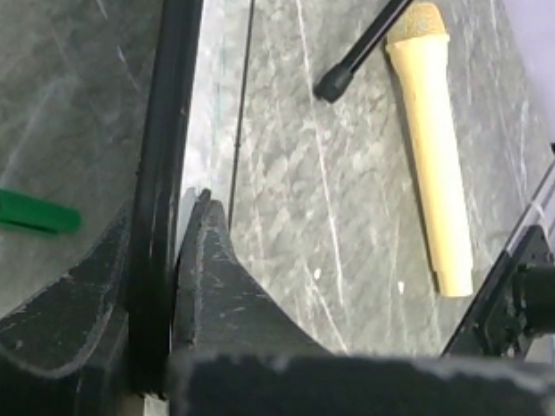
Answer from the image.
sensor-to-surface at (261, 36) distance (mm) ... 449
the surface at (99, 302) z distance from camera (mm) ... 88
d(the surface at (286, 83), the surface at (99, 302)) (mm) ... 389
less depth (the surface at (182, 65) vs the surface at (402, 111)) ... surface at (182, 65)
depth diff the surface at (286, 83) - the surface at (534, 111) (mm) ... -391
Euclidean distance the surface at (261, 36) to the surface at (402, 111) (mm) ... 180
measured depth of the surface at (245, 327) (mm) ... 83
